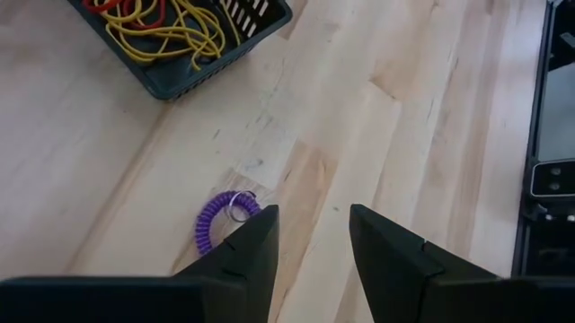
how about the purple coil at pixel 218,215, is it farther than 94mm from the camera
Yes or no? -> yes
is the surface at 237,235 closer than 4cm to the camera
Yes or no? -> no
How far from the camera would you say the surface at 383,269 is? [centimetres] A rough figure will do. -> 8cm
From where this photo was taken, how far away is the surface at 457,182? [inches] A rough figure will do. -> 12in
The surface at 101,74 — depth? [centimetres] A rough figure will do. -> 20cm
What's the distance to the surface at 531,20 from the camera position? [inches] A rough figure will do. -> 16in
